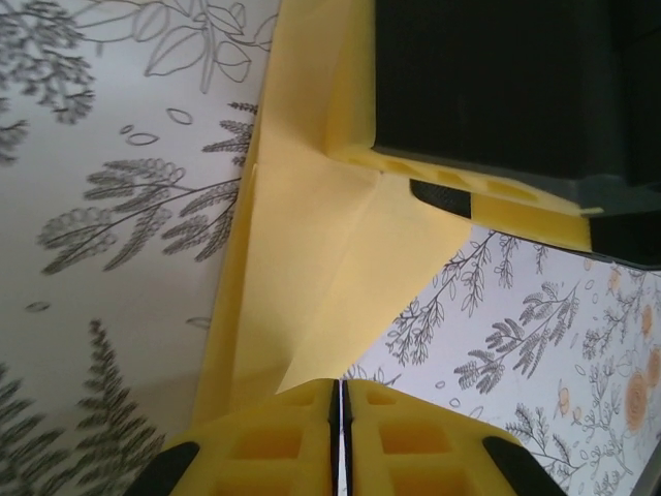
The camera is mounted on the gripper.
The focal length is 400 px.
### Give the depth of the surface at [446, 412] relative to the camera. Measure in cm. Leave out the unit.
7.2

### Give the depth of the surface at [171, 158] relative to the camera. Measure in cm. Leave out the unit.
9.1

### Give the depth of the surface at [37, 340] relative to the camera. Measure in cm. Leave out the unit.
7.6

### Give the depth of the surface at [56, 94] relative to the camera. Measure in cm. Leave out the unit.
7.8

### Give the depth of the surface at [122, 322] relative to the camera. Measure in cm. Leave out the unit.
8.5

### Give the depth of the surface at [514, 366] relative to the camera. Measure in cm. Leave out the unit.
17.7

